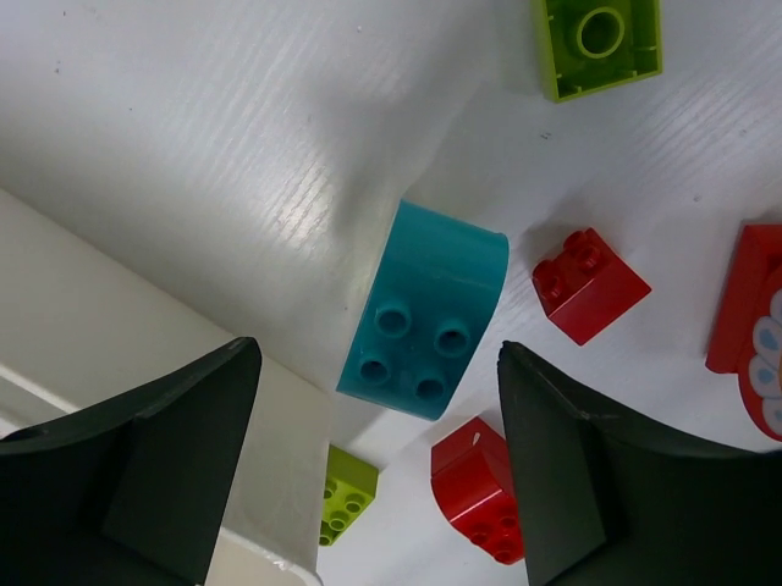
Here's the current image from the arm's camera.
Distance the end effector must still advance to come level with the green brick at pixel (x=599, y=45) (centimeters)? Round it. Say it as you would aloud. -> seven centimetres
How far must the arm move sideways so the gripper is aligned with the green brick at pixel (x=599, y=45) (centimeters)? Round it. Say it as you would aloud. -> seven centimetres right
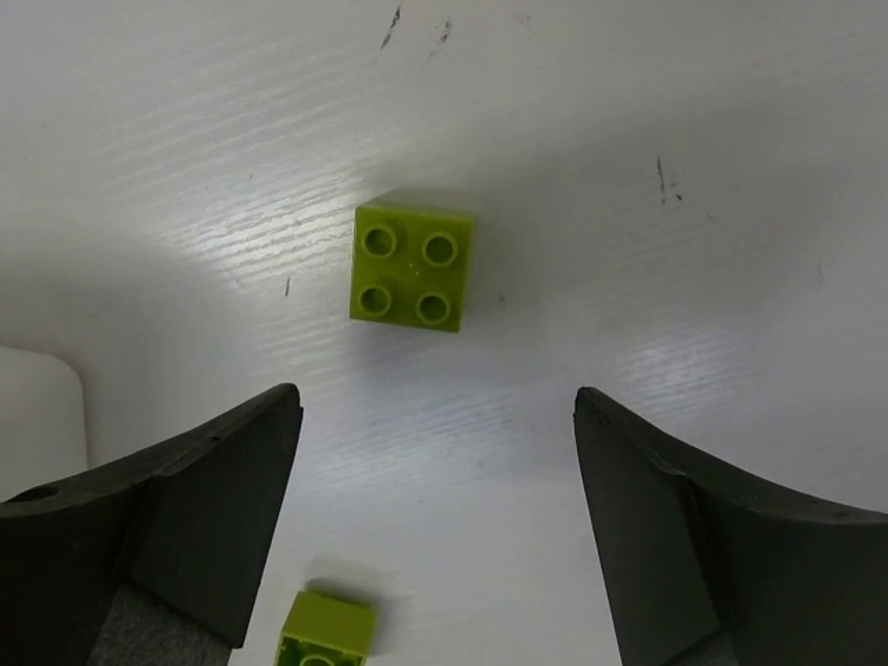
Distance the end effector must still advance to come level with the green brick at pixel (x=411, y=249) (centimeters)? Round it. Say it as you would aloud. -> three centimetres
